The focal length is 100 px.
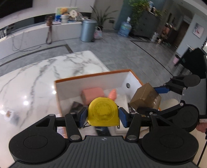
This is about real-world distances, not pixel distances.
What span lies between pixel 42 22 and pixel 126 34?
2058 mm

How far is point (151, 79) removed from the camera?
132.2 centimetres

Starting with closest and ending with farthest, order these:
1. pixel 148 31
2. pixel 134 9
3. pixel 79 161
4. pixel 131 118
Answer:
pixel 79 161
pixel 131 118
pixel 134 9
pixel 148 31

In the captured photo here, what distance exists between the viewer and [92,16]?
1.675m

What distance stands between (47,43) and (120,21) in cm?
189.1

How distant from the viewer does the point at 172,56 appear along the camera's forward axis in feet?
8.671

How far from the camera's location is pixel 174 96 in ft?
3.997

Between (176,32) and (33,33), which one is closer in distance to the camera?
(33,33)

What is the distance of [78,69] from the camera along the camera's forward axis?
48.5 centimetres

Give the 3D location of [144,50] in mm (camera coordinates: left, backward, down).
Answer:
(-981, -2046, -844)

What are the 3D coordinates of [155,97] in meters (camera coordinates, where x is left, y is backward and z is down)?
(-0.118, -0.198, 0.025)

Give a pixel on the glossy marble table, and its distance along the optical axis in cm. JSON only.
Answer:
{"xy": [38, 80], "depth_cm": 37.9}

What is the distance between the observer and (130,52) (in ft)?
5.664

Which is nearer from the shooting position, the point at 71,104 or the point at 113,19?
the point at 71,104

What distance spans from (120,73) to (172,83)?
222 millimetres

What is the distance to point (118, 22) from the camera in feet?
7.076

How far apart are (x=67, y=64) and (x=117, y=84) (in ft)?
0.946

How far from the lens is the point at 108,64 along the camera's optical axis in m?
1.290

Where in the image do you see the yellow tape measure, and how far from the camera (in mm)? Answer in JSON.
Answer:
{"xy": [103, 113], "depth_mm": 144}
